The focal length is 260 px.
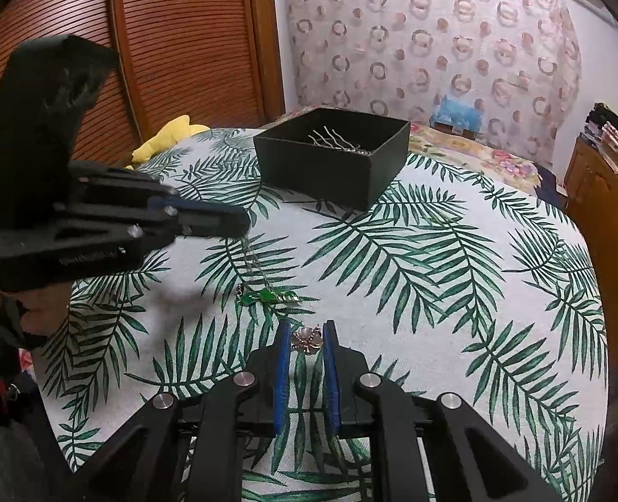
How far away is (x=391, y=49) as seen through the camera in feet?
4.832

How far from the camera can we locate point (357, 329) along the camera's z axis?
0.511 ft

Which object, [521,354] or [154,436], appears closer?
[154,436]

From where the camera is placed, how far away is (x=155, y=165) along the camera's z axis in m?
0.393

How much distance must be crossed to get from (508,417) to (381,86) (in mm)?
2189

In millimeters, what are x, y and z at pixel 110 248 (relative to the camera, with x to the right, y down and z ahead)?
(-77, -2, 82)

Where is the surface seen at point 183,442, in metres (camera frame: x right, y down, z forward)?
(-0.038, 0.058, 0.057)

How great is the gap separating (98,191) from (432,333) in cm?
22.6

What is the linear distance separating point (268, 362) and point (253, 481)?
77 millimetres

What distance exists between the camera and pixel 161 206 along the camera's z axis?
0.126 m

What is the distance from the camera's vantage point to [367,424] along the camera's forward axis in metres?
0.064

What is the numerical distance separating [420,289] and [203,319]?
0.503 feet

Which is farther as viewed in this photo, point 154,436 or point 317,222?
point 317,222

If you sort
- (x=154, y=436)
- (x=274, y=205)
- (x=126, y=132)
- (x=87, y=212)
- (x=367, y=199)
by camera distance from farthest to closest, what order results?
(x=126, y=132) > (x=274, y=205) > (x=367, y=199) > (x=87, y=212) > (x=154, y=436)

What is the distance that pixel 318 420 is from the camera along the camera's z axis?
117 mm

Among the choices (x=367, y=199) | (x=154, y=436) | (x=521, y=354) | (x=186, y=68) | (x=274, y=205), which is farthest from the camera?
(x=186, y=68)

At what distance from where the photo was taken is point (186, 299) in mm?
182

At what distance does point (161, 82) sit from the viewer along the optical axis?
76.4 cm

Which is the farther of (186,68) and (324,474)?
(186,68)

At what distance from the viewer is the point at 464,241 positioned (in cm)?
20.1

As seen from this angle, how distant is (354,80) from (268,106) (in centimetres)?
91.6

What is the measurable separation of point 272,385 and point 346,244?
146 mm

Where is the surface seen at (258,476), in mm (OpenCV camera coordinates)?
(-26, 114, 95)
